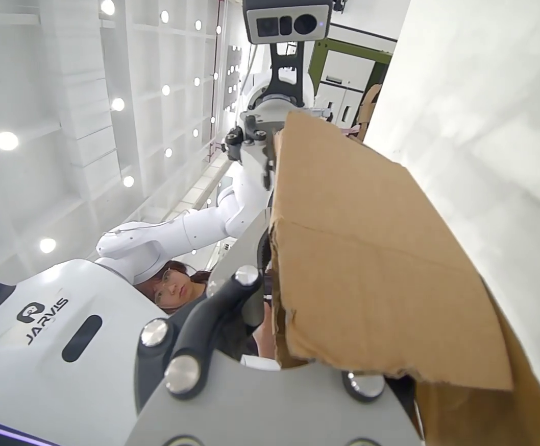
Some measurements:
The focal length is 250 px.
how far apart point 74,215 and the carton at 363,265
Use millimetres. 5529
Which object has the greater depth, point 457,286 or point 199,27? point 199,27
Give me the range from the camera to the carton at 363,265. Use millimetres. 74
